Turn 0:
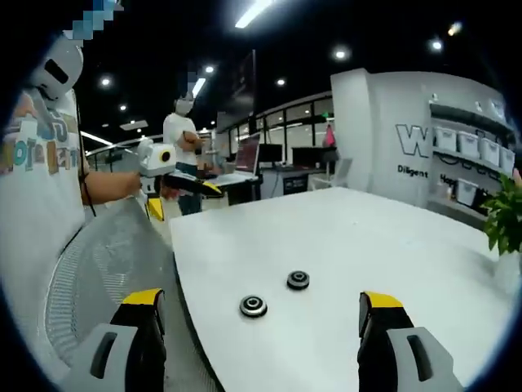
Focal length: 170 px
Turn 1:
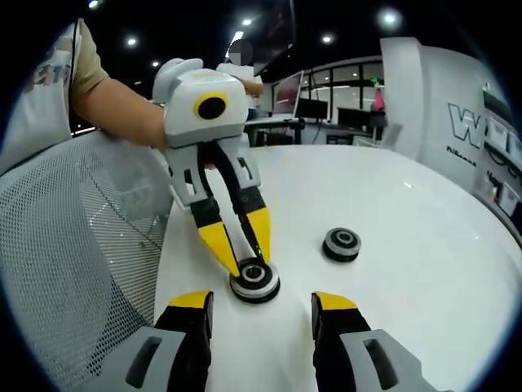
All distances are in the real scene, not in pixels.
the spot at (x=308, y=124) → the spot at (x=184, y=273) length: 226.8 cm
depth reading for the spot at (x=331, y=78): 293.9 cm
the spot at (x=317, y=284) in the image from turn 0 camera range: 29.6 cm
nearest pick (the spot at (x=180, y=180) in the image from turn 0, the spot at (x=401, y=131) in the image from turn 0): the spot at (x=180, y=180) in the image from turn 0
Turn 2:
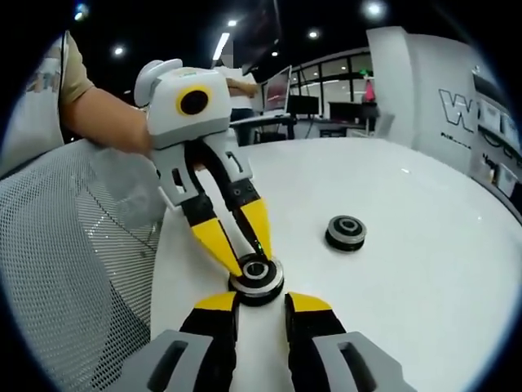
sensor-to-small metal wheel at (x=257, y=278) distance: 11.6 cm
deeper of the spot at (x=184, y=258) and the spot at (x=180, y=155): the spot at (x=184, y=258)
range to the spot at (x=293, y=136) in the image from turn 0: 386.7 cm
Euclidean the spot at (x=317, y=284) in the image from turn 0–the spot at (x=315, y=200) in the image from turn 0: 58.2 cm
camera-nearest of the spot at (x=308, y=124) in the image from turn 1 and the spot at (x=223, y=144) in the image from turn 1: the spot at (x=223, y=144) in the image from turn 1
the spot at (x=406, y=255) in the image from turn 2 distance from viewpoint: 13.3 cm
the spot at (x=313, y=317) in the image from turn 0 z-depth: 22.2 cm
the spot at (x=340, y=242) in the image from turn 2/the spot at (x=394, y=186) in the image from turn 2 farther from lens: the spot at (x=394, y=186) in the image from turn 2
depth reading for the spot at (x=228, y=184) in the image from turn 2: 13.5 cm
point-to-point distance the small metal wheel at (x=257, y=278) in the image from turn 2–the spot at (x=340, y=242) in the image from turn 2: 8.6 cm
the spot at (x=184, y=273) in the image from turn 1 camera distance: 15.4 cm
